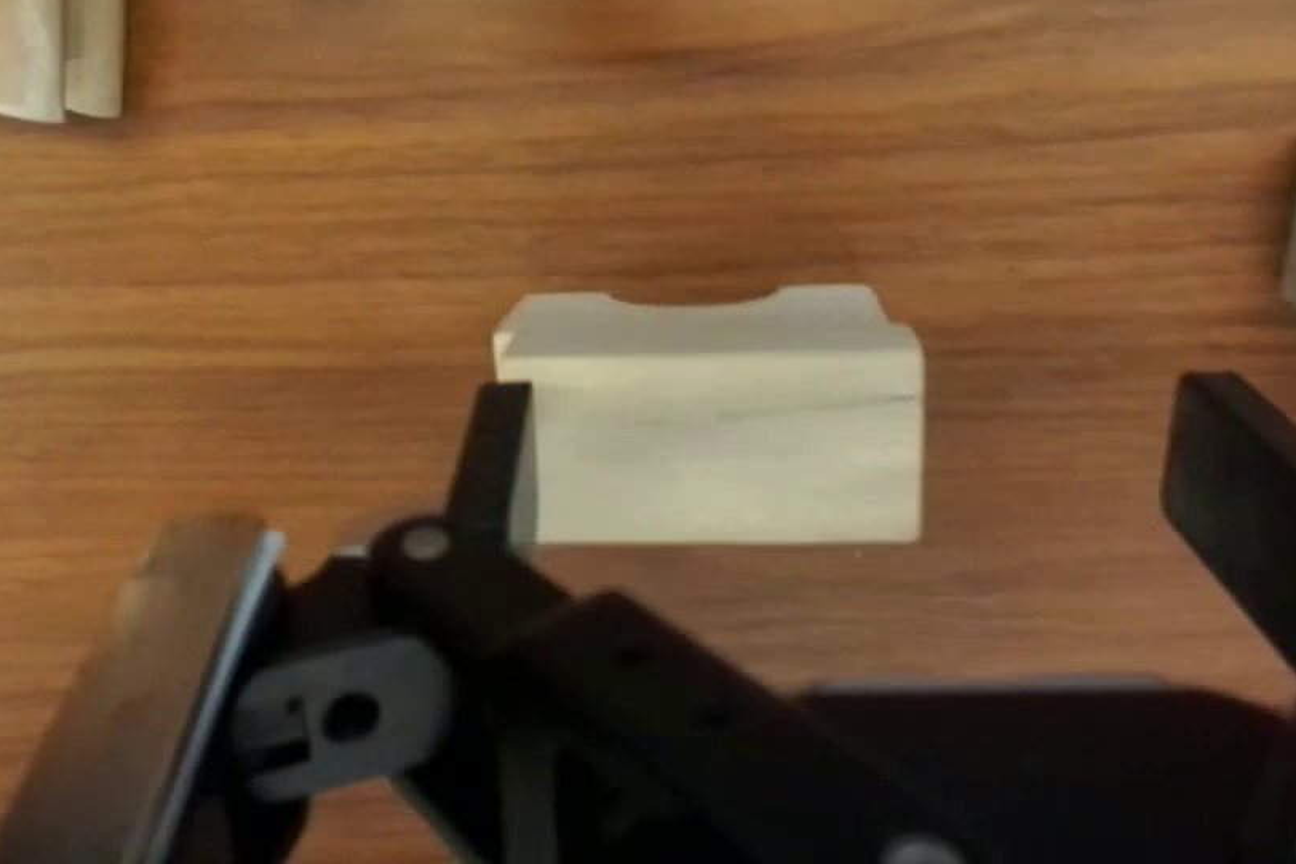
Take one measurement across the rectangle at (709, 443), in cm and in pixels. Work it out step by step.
Real span ~ 3.9 cm
Edge pixels: (709, 306), (710, 544)
Span in the image = sqrt((710 - 709)**2 + (544 - 306)**2) = 238 px
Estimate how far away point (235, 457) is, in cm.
22.5
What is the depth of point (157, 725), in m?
0.088
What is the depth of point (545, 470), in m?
0.175
